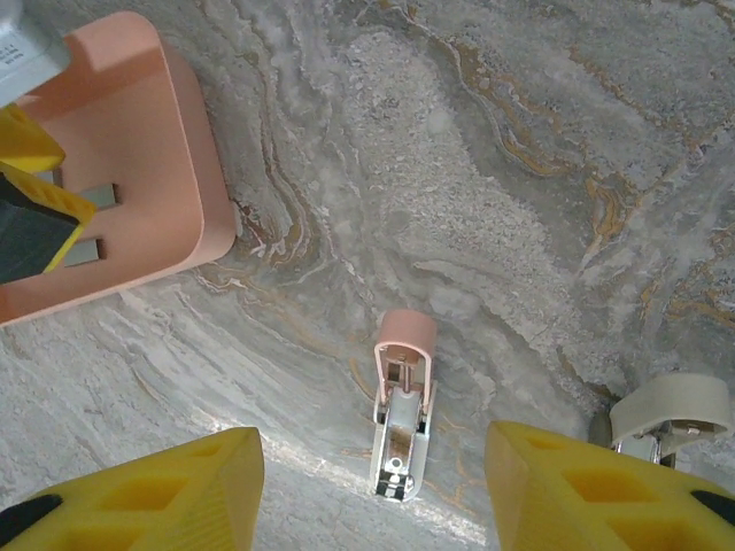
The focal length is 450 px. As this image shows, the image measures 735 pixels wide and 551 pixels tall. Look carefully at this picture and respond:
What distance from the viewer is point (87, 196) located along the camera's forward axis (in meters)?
0.270

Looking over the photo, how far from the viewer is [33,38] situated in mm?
144

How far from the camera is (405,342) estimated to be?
6.45 inches

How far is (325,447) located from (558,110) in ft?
0.688

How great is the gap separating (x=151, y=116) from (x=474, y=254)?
204 mm

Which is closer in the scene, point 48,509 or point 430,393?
point 48,509

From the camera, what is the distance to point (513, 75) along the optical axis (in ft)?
0.727

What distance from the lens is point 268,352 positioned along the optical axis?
0.816ft

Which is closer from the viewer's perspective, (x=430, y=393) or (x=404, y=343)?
(x=404, y=343)

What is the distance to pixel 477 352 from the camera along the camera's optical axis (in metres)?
0.225

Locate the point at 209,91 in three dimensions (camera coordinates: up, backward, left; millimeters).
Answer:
(107, -257, 92)

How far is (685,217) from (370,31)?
18.1cm

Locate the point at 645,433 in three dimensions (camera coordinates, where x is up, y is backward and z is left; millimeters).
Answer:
(-68, -191, -119)

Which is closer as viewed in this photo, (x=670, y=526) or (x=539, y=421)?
(x=670, y=526)

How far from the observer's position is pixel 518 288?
221 millimetres

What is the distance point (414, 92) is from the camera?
0.761 ft

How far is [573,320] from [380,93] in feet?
0.496
